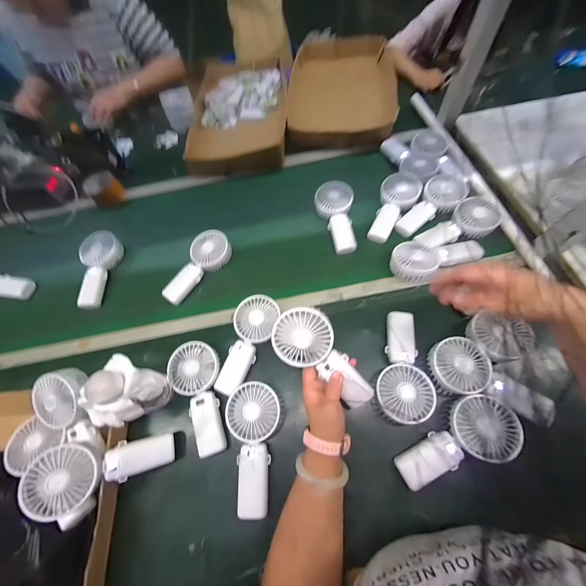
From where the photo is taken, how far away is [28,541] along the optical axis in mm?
349

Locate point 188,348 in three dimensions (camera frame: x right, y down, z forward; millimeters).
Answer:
(-188, 100, 457)

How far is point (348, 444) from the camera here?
1.231 ft

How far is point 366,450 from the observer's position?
40.3 cm

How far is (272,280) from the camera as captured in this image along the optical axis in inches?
25.27

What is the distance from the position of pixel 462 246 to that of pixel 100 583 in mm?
800

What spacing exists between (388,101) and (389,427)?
873 millimetres

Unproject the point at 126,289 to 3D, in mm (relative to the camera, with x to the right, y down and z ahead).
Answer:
(-413, -8, 632)

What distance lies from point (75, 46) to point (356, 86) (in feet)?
2.85

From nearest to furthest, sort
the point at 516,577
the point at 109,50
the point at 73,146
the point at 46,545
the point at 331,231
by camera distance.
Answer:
the point at 516,577 < the point at 46,545 < the point at 331,231 < the point at 73,146 < the point at 109,50

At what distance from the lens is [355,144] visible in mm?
732

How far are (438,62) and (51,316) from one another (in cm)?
145.1

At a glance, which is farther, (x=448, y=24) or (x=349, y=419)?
(x=448, y=24)

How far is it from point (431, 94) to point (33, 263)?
1.28 metres

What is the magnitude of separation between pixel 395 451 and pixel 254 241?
0.53 meters

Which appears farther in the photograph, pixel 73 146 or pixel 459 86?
pixel 73 146

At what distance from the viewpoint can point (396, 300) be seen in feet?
1.66

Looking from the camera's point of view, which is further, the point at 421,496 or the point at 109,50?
the point at 109,50

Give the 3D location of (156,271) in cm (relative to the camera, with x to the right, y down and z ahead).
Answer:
(-36.7, -5.8, 68.5)

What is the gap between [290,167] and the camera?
2.624 feet

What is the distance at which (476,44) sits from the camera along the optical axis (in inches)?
21.03

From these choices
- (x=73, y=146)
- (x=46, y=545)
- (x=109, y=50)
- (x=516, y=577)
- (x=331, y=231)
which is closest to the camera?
(x=516, y=577)

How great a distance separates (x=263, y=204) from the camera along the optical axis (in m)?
0.84
